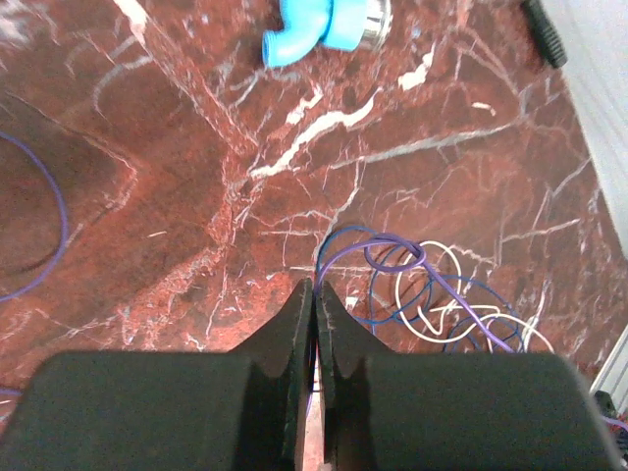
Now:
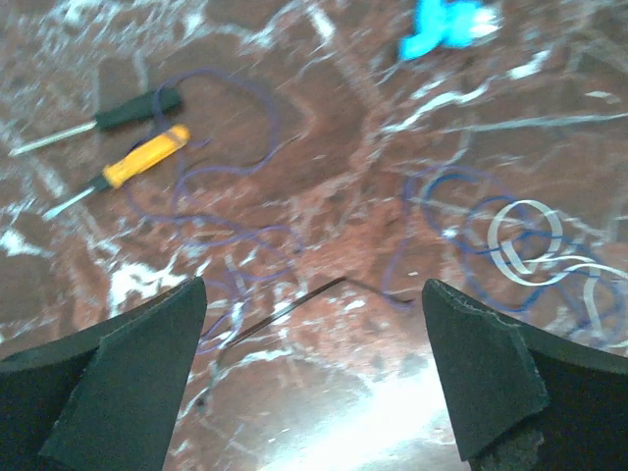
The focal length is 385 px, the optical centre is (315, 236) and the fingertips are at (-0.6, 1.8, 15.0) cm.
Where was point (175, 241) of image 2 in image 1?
out of view
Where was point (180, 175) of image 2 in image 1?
out of view
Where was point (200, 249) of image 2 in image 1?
out of view
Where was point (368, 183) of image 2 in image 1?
[240, 258]
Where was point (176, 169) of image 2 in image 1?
out of view
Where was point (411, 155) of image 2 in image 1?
[294, 207]
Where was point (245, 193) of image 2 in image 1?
[24, 325]
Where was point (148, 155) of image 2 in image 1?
out of view
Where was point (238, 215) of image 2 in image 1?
[16, 366]
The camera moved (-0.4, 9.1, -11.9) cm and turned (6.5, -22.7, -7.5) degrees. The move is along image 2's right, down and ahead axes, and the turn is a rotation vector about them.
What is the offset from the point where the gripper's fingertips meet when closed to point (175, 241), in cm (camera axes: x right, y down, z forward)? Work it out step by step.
In image 1: out of view, so can't triangulate
Depth ≈ 33.1 cm
Right of the camera = (x - centre x) * depth / focal length = (175 - 315) * 33.1 / 385 = -12.0 cm
Down from the camera = (y - centre y) * depth / focal length = (241 - 236) * 33.1 / 385 = 0.4 cm
From the fingertips = (right, down, depth) - fingertips = (-12.0, 0.4, 33.1) - (-0.6, 1.8, 15.0) = (-11.4, -1.4, 18.1) cm
Would the fingertips close on that exact spot? no
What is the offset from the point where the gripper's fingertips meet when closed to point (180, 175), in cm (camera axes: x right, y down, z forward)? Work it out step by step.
In image 1: out of view, so can't triangulate
Depth ≈ 33.5 cm
Right of the camera = (x - centre x) * depth / focal length = (180 - 315) * 33.5 / 385 = -11.7 cm
Down from the camera = (y - centre y) * depth / focal length = (175 - 236) * 33.5 / 385 = -5.3 cm
From the fingertips = (right, down, depth) - fingertips = (-11.7, -5.3, 33.5) - (-0.6, 1.8, 15.0) = (-11.1, -7.1, 18.5) cm
Would the fingertips close on that exact spot? no
